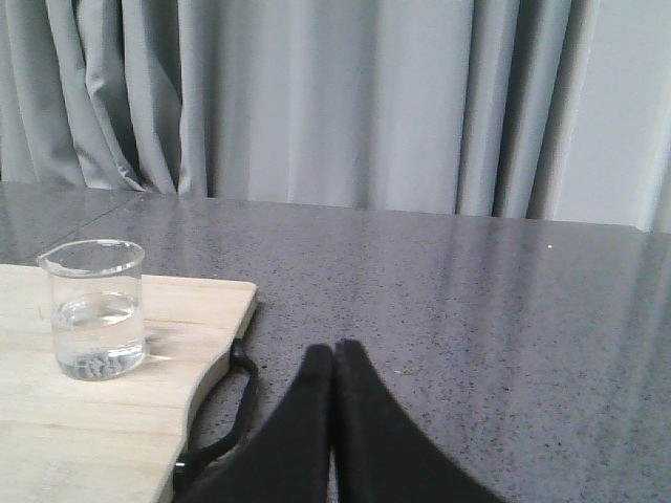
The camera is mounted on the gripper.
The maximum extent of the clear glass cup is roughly 7.4 centimetres.
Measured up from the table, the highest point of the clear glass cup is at 7.9 centimetres.
